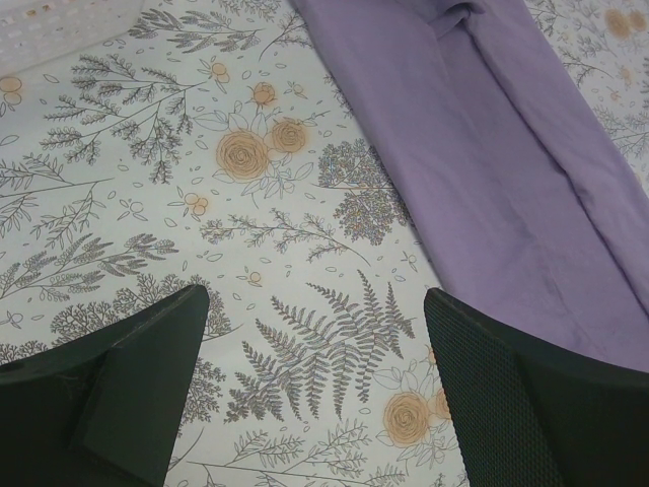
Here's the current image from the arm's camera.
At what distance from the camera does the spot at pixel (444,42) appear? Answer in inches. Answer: 15 in.
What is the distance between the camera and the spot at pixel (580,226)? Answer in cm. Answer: 39 cm.
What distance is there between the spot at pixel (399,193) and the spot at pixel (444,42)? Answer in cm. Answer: 16 cm.
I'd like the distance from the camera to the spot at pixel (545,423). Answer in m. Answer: 0.07 m.
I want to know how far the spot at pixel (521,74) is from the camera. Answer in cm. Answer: 40 cm.
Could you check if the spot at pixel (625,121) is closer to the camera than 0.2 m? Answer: No.
